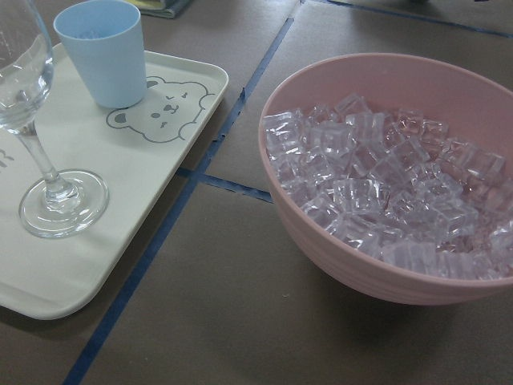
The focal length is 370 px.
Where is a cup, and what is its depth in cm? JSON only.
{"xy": [103, 52], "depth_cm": 33.4}
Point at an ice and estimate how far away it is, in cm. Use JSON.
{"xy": [385, 185], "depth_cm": 28.1}
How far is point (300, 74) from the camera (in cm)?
27.6
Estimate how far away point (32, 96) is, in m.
0.226
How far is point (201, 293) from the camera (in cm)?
26.6
